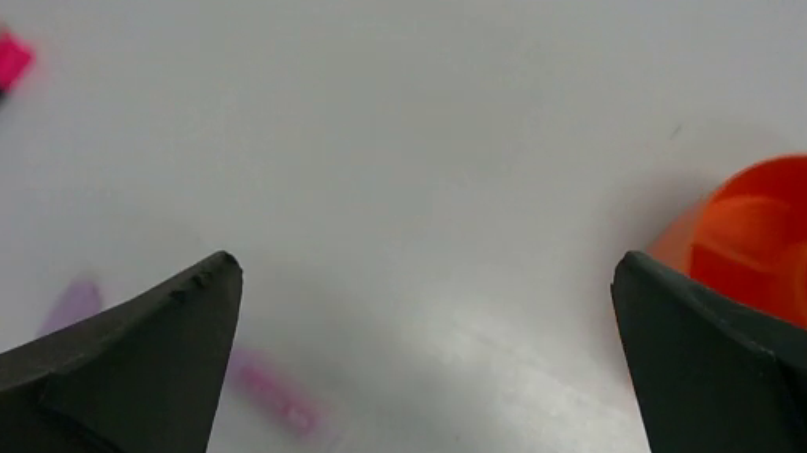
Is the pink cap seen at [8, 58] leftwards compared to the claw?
yes

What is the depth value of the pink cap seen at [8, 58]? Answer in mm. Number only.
419

